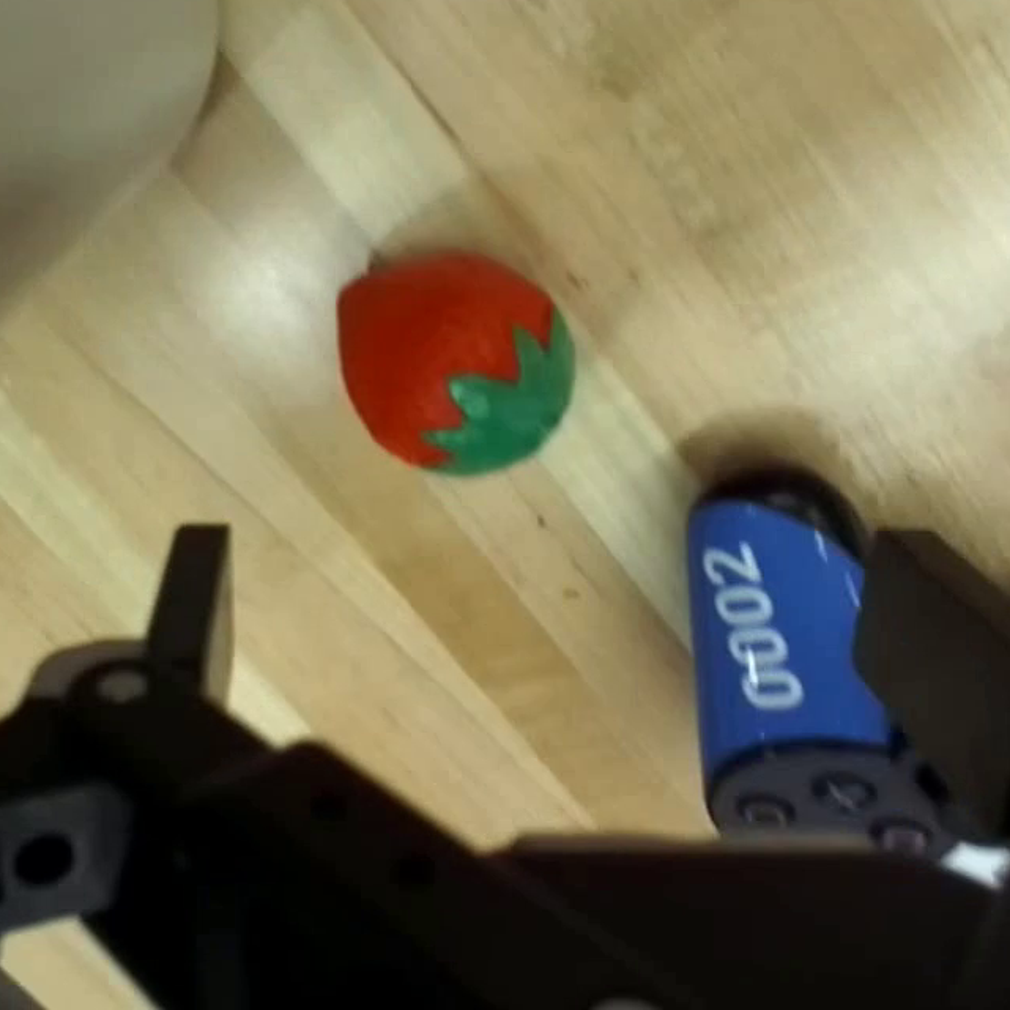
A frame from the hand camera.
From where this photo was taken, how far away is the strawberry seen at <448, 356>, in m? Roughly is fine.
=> It's 0.21 m away.
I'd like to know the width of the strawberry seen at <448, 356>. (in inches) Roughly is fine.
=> 2 in wide.
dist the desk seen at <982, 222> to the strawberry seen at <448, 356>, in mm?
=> Approximately 99 mm.
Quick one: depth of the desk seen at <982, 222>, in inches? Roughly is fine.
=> The depth is 8 in.
